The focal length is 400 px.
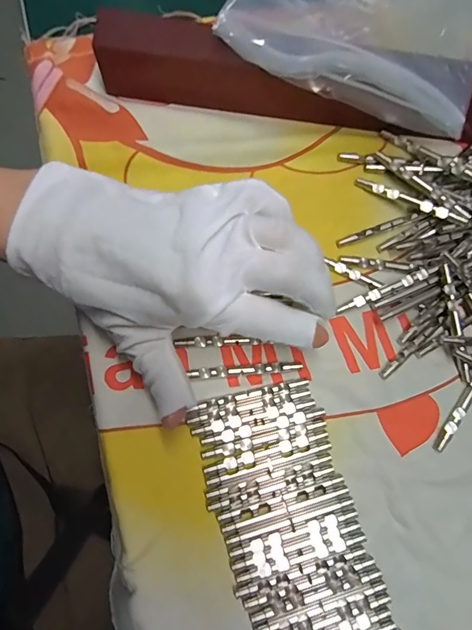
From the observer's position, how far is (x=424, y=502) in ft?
0.70

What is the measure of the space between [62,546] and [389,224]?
0.38m

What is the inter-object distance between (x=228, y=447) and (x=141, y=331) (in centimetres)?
7.7

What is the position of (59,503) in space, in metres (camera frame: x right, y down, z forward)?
(-0.165, 0.175, 0.375)

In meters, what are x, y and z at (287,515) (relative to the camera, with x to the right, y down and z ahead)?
(0.027, 0.103, 0.207)

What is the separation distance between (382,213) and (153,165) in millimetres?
144

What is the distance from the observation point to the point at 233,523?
0.672ft

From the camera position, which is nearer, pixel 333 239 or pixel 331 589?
pixel 331 589

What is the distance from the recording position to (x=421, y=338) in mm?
234

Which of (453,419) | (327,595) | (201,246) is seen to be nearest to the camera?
(201,246)

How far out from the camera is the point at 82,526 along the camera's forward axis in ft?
1.22

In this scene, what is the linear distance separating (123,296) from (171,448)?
0.09 meters

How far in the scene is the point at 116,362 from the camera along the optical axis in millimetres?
222

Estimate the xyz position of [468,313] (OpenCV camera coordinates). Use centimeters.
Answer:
(13.7, -0.1, 23.8)

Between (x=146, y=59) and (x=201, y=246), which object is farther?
(x=146, y=59)

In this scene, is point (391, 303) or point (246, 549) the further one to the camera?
point (391, 303)

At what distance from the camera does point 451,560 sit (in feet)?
0.69

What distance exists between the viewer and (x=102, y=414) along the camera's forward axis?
21.7 cm

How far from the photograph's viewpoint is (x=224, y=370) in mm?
223

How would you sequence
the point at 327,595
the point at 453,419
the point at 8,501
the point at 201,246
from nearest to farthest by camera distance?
the point at 201,246 < the point at 327,595 < the point at 453,419 < the point at 8,501

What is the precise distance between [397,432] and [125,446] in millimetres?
149

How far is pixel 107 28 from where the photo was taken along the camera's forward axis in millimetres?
224

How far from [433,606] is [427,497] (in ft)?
0.17
